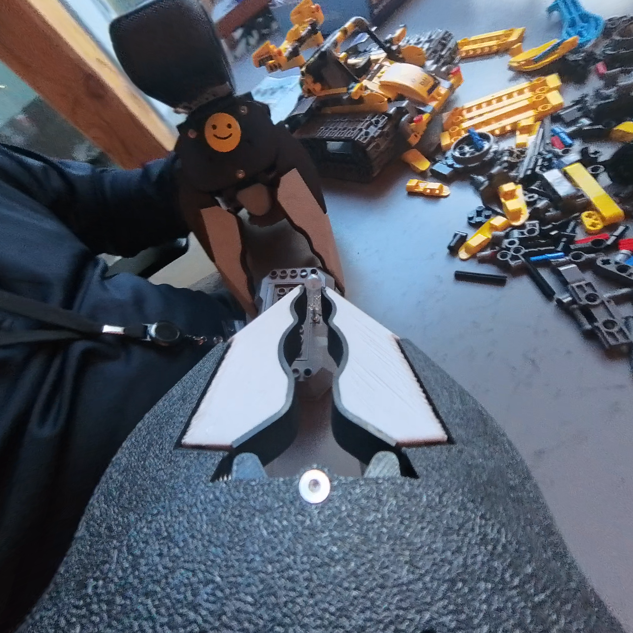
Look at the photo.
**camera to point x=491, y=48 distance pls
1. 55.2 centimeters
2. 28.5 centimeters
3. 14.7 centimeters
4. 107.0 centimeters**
2

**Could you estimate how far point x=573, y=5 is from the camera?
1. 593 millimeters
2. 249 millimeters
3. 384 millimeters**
2

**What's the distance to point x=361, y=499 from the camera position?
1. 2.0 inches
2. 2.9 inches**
1

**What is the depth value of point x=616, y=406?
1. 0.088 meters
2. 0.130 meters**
2

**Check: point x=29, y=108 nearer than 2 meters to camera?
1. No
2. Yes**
1

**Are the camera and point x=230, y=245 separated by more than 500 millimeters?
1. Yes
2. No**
2

